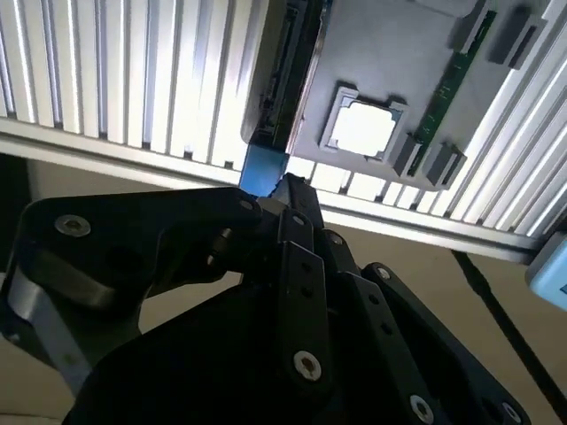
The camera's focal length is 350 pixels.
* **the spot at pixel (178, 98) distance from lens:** 30.9 cm
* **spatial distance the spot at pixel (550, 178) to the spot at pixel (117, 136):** 42.2 cm
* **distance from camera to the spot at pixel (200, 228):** 9.7 cm
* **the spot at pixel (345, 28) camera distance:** 26.8 cm
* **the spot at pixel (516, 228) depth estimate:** 37.8 cm
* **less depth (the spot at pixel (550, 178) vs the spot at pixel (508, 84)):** The spot at pixel (508, 84)
